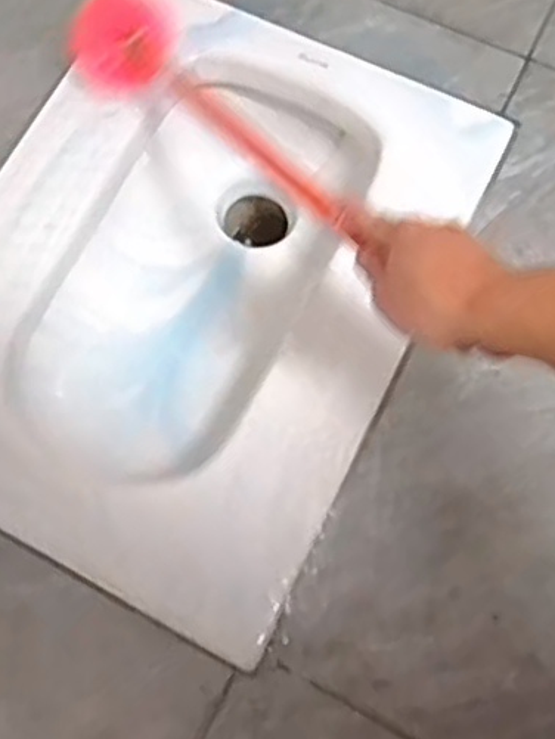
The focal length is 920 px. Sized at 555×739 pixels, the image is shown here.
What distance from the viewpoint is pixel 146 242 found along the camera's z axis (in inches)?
36.26

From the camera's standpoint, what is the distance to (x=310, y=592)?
0.733 m

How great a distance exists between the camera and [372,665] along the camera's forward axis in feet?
2.355

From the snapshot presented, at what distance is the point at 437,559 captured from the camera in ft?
2.420

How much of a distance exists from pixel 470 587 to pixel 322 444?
0.505ft

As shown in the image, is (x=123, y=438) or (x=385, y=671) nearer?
(x=385, y=671)

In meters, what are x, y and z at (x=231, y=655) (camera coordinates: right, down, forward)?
(-0.036, 0.214, 0.722)

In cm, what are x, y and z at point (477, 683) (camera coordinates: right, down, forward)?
(14.6, 22.9, 71.9)

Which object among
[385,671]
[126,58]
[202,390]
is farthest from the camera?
[202,390]

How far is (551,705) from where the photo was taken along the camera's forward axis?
719 mm

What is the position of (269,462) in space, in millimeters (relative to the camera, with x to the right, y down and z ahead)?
(-7, 74, 763)

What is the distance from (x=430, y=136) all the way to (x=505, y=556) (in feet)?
1.242

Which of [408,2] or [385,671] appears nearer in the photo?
[385,671]

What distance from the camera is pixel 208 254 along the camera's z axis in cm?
94.0

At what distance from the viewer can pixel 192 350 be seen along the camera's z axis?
91.7 cm

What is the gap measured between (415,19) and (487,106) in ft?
0.378

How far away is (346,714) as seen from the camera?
0.712 meters

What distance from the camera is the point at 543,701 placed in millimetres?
719

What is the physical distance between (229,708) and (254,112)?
0.558 meters

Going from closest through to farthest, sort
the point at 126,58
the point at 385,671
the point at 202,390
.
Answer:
the point at 385,671 < the point at 126,58 < the point at 202,390

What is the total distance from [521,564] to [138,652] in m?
0.302

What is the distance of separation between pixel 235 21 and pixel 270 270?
25.4 centimetres

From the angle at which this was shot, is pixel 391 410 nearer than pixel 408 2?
Yes
